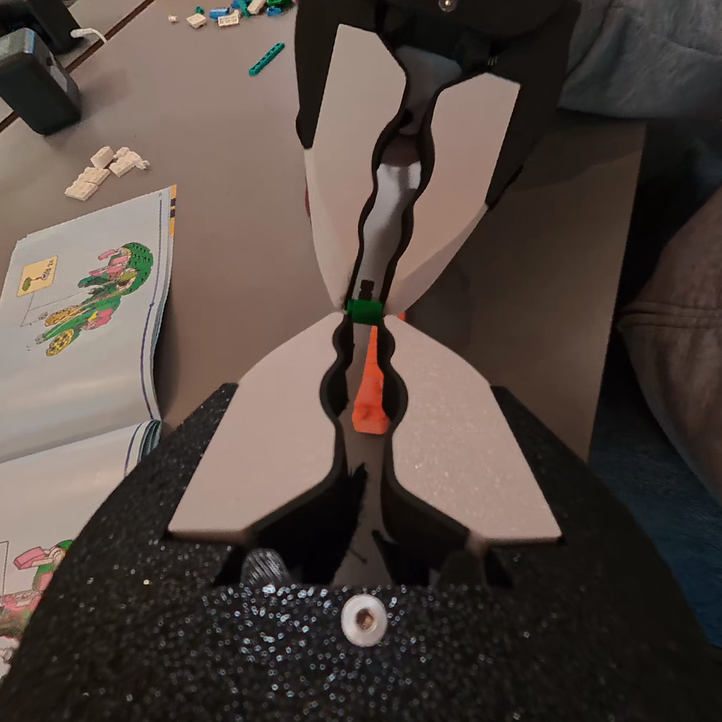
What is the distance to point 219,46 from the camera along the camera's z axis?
392mm

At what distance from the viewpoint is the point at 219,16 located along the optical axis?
0.41 m

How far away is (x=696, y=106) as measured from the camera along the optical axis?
22.4cm

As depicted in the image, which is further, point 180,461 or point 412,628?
point 180,461

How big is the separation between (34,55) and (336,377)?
0.45 meters

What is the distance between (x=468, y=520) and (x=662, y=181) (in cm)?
40.5

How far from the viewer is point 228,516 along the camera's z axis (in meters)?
0.07

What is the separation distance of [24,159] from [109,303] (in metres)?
0.26

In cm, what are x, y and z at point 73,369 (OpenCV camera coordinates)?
(-15.5, 0.4, 21.0)

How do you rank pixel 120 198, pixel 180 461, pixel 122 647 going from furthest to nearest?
pixel 120 198
pixel 180 461
pixel 122 647

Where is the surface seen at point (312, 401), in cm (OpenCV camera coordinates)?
(-1.1, 0.9, 9.0)

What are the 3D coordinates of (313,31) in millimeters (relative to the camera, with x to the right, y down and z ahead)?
(-16, -108, 125)

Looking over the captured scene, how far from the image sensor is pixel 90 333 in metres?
0.23

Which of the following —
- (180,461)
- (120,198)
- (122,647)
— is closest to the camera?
(122,647)

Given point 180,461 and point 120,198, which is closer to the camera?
point 180,461

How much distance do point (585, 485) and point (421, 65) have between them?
0.514 ft

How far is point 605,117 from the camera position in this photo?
23.7 cm

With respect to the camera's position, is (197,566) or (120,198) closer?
(197,566)

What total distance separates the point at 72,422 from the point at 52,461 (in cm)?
2.1

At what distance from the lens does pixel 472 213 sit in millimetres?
136

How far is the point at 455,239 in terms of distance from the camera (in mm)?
138

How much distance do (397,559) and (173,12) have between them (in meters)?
0.64

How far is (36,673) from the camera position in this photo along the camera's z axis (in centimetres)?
4.9
